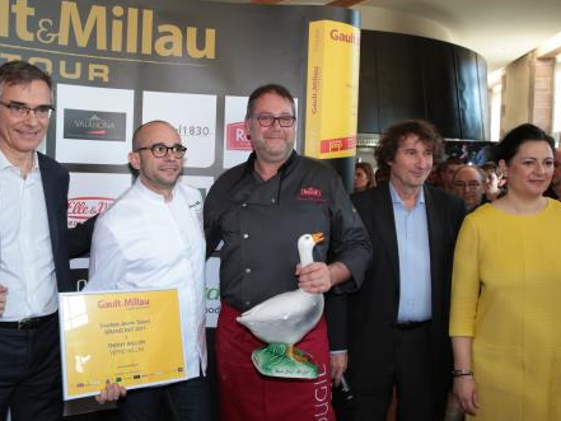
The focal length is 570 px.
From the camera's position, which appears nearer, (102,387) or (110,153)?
(102,387)

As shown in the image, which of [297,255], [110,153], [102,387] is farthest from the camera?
[110,153]

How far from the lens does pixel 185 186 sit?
7.71 feet

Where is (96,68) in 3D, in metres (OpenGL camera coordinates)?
(-0.86, 0.66, -2.62)

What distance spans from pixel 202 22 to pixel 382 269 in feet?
4.93

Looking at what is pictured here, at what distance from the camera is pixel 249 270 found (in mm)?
2147

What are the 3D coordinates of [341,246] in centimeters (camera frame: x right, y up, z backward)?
(23, -14, -223)

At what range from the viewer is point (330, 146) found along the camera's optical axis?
294 cm

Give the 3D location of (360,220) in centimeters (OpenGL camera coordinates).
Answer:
(31, -4, -228)

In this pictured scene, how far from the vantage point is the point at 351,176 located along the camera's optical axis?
3.03 m

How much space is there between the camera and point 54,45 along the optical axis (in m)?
2.53

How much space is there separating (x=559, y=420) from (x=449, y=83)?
30.6ft

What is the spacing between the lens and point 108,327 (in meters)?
1.82

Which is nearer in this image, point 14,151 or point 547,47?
point 14,151

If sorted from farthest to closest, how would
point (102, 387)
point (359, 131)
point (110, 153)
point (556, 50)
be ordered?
1. point (556, 50)
2. point (359, 131)
3. point (110, 153)
4. point (102, 387)

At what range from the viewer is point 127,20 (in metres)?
2.68

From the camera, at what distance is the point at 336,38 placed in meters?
2.94

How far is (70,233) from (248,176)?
754mm

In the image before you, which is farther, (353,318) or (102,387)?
(353,318)

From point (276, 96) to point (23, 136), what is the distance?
0.92 meters

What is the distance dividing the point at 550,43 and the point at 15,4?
11.7 m

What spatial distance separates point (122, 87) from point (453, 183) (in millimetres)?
2616

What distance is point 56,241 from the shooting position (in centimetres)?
195
